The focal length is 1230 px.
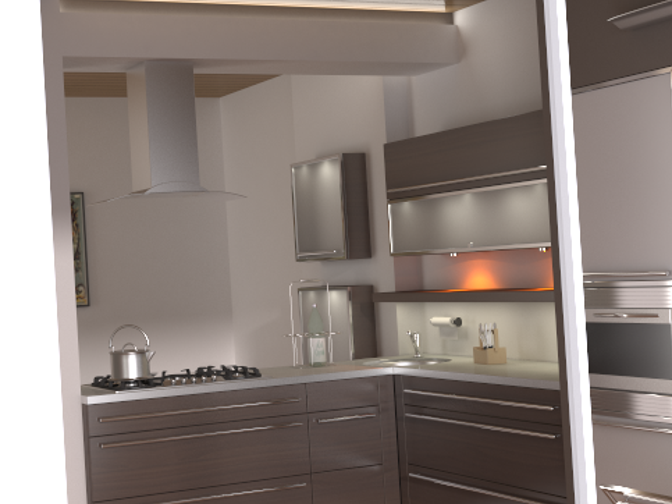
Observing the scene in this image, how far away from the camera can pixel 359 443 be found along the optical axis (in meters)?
6.05

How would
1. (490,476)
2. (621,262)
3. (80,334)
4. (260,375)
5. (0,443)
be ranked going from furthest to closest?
(80,334) > (260,375) > (490,476) > (621,262) > (0,443)

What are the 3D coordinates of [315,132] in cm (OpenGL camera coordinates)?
(-13, 72, -755)

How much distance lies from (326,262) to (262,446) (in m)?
1.95

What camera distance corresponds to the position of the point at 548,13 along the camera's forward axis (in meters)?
2.46

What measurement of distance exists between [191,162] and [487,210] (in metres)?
1.40

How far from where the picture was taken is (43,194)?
1897 mm

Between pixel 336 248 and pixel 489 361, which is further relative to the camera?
pixel 336 248

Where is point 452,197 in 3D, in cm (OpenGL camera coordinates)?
(56, 27, -610)

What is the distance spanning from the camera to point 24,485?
6.09 ft

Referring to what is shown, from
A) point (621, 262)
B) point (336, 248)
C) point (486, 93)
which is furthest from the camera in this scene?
point (336, 248)

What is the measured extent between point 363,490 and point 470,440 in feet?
2.29

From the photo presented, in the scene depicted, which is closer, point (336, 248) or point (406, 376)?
point (406, 376)

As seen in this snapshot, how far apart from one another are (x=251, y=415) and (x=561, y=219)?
351cm

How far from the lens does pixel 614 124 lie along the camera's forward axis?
4.72 m

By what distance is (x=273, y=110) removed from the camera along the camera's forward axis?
8341 mm

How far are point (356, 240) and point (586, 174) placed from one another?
2325mm

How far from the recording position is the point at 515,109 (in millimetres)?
6147

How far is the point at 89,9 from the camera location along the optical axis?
5546 mm

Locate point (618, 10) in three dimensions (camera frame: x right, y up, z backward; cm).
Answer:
(102, 88, -466)

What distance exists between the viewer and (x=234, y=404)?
224 inches

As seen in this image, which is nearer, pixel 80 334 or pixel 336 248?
pixel 336 248

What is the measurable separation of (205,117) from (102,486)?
13.6ft
